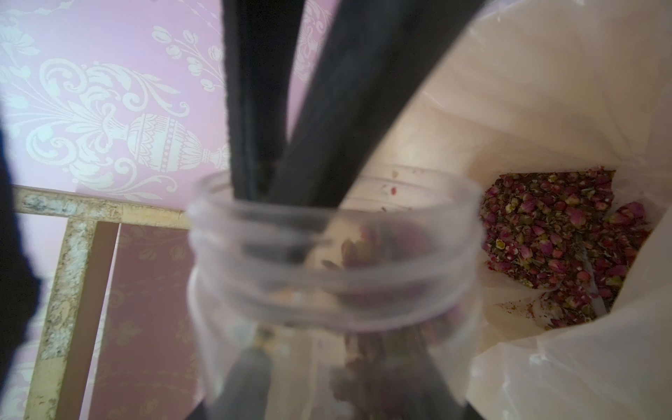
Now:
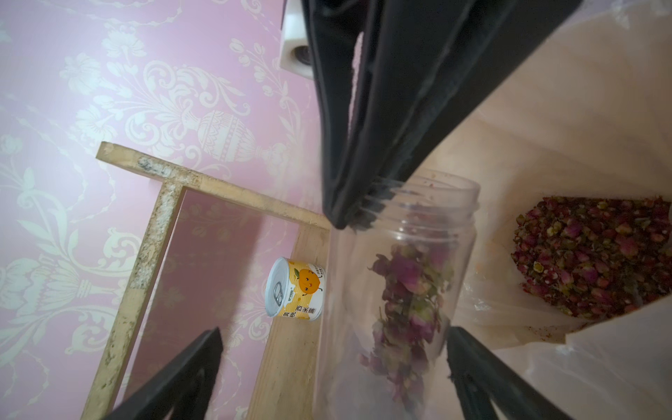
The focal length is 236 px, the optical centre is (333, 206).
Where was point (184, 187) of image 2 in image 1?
[99, 222]
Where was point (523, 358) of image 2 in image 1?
[498, 371]
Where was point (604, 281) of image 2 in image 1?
[558, 252]
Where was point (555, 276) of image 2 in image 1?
[516, 252]
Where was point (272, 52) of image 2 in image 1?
[206, 40]
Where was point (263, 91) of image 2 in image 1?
[202, 86]
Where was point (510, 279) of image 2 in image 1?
[476, 258]
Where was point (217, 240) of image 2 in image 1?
[172, 261]
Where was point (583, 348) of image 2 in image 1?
[556, 357]
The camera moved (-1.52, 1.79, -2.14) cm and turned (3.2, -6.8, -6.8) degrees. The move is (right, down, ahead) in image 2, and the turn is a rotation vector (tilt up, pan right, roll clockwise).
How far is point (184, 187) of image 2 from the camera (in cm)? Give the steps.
Same point in image 1: (99, 222)
Lens distortion: small
Without the rotation = (99, 222) rotated by (-3.2, 6.8, 6.8) degrees = (148, 209)
Disparity in x = 148 - 184 = -36 px
Pixels from centre = 148 - 333 = -185 px
Depth = (focal length * move right - pixels from centre * move ahead) / disparity = (236 * (-1.52) - (-185) * (-2.14)) / (-36) = (-358.72 - 395.9) / (-36) = -754.62 / (-36) = 21.0 cm
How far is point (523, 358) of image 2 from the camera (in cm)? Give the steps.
Same point in image 1: (498, 371)
Lens distortion: small, but non-square pixels can throw off triangulation
Depth ≈ 12.9 cm
